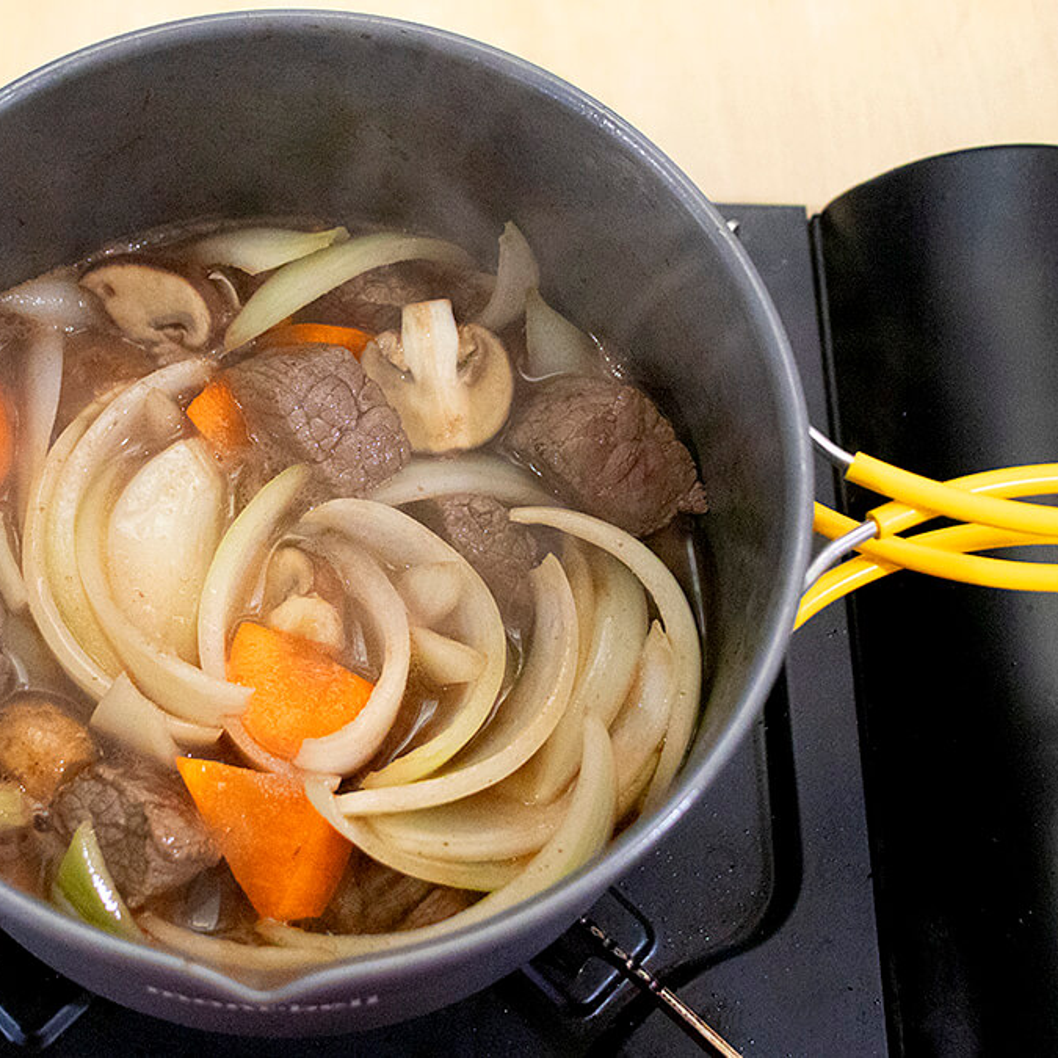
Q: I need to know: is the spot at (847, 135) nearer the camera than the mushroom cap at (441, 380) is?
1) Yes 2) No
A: 2) No
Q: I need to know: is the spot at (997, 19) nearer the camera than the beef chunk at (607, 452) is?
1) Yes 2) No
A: 2) No
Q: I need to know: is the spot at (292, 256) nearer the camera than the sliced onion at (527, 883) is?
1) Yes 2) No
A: 2) No
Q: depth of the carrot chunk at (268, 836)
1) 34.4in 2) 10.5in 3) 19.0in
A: 2) 10.5in
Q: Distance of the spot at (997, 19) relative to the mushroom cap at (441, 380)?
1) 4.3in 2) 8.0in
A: 2) 8.0in
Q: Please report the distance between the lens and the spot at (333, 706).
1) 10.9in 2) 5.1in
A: 1) 10.9in
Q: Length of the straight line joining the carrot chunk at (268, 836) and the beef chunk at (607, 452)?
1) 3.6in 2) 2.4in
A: 1) 3.6in
